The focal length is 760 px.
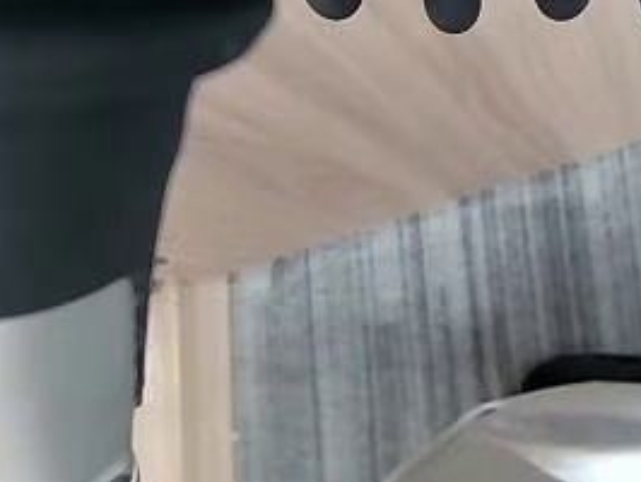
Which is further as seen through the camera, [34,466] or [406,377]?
[406,377]

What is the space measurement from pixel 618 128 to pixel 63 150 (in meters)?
0.468

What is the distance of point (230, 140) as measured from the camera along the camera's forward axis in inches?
12.77

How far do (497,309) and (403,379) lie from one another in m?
0.089

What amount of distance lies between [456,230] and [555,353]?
0.116m

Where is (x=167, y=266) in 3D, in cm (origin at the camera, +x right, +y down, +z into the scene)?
(-10.2, 1.5, 53.1)

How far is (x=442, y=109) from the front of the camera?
35.3 centimetres

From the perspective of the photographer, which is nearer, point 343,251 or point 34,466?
point 34,466

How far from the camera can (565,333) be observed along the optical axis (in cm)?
53.2

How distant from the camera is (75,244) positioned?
66mm

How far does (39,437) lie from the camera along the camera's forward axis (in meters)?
0.078

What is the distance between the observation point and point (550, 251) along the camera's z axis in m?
0.539

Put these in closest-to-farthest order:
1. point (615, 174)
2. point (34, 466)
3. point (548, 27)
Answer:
point (34, 466) < point (548, 27) < point (615, 174)

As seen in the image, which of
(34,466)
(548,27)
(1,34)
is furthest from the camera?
(548,27)

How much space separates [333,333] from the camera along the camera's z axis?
0.594 metres

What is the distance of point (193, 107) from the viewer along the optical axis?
0.925ft

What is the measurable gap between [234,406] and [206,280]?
102mm

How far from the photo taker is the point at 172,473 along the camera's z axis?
1.747ft

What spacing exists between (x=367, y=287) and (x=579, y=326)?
162 mm

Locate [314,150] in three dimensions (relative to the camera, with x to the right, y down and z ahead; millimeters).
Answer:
(-3, -45, 369)

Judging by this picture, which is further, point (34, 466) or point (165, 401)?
point (165, 401)

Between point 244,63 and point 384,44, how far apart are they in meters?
0.050

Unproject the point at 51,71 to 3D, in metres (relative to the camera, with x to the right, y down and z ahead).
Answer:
(-0.018, -0.012, 0.053)
